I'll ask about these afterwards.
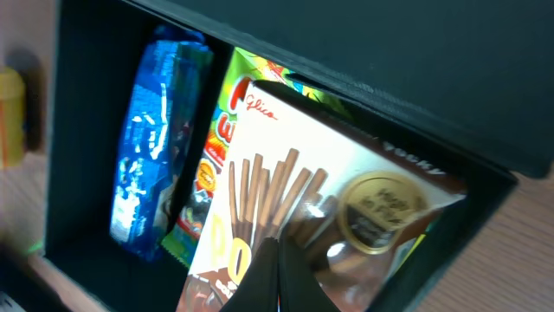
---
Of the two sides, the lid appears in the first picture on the right.
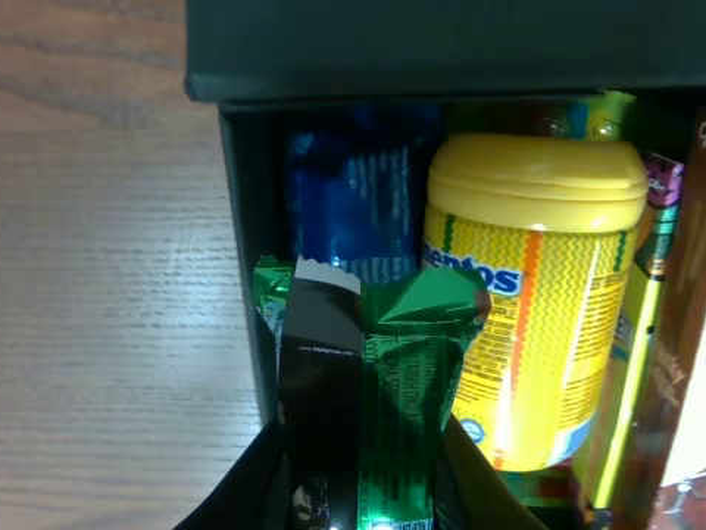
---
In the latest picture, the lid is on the right.
